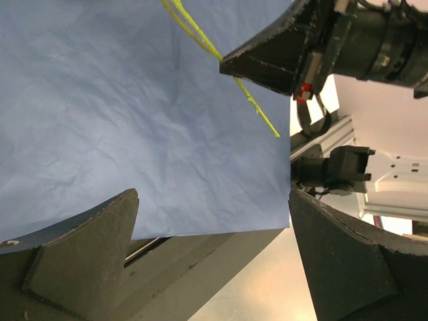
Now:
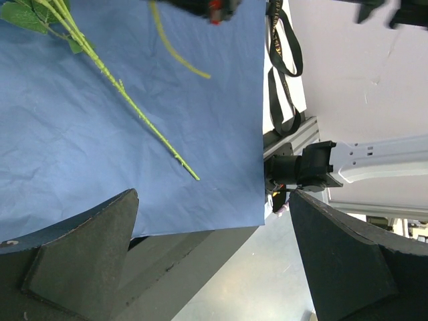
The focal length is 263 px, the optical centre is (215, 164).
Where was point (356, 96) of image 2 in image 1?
[395, 93]
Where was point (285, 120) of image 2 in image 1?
[313, 121]
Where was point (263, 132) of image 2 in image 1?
[290, 135]
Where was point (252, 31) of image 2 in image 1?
hidden
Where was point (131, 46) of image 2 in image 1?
[156, 62]
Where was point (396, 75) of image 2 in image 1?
out of view
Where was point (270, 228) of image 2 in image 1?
hidden
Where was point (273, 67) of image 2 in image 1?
hidden
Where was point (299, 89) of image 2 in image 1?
[331, 88]
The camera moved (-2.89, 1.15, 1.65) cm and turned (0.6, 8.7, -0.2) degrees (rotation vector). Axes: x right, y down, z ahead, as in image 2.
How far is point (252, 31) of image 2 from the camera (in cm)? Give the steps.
Match in image 1: hidden, so can't triangulate
Estimated depth ≈ 53.5 cm
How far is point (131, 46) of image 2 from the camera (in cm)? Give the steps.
Match in image 1: (156, 62)
Lens distortion: small
Without the rotation = (156, 62) rotated by (-0.6, -8.7, 0.2) degrees = (113, 60)
Shift in x = 113 - 131 = -18 px
Pixels from centre = 113 - 215 = -102 px
Depth = (focal length × move right - pixels from centre × move ahead) / shift = (263 × (-2.89) - (-102) × 1.65) / (-18) = (-760.07 - (-168.3)) / (-18) = -591.77 / (-18) = 32.9 cm
